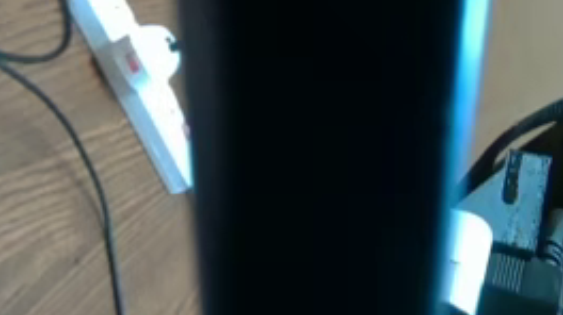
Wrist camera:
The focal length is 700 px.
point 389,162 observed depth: 49 millimetres.
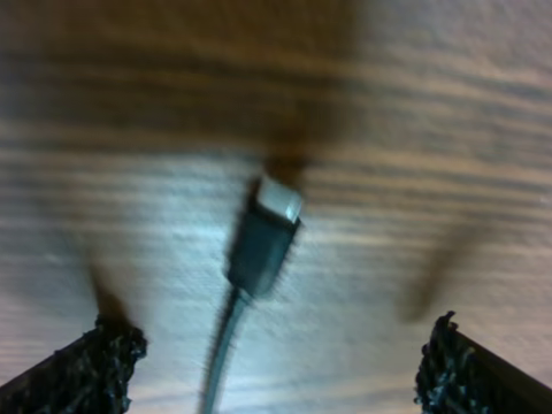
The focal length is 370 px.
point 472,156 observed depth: 79 millimetres.
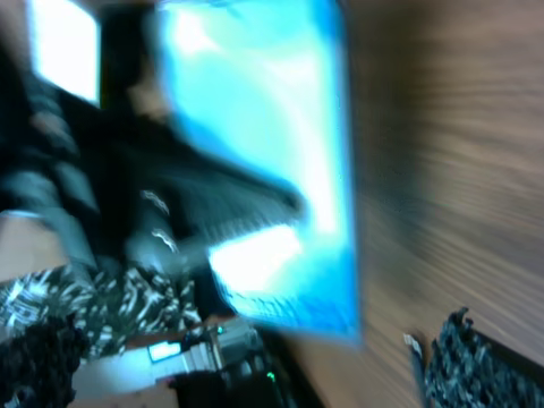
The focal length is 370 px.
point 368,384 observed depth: 267 millimetres.
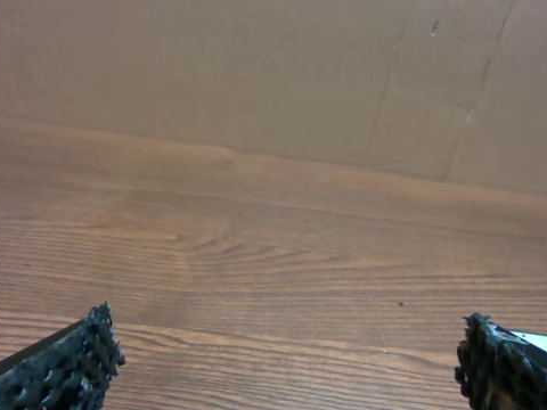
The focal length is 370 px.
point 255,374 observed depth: 267 millimetres.
